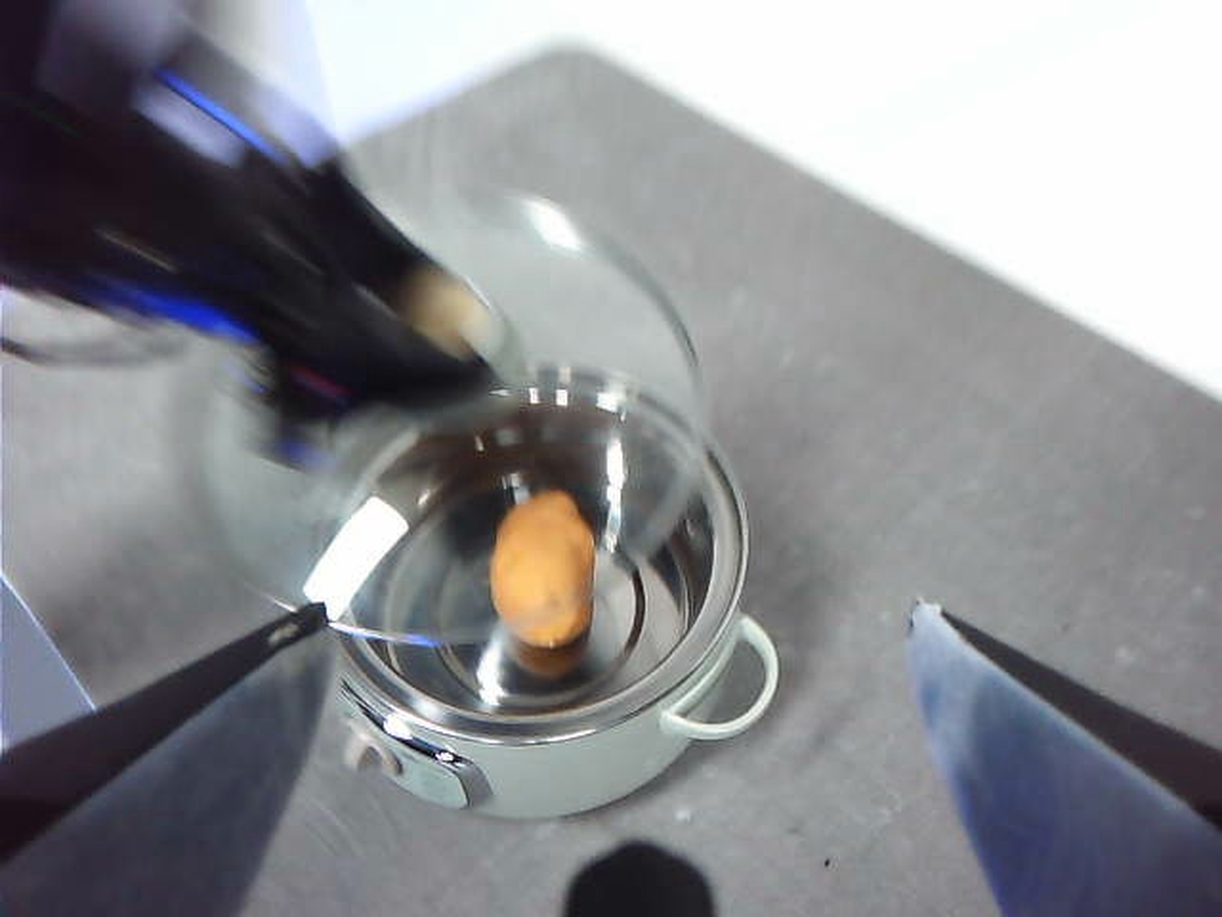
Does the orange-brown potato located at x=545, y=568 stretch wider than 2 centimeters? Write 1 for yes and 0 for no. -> 1
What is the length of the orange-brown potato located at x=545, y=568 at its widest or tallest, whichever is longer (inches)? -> 3.6
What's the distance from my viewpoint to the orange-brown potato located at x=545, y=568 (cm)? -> 49.1
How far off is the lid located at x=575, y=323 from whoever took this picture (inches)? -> 29.9
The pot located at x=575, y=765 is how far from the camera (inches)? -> 16.9
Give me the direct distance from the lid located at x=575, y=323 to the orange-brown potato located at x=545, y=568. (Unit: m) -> 0.323
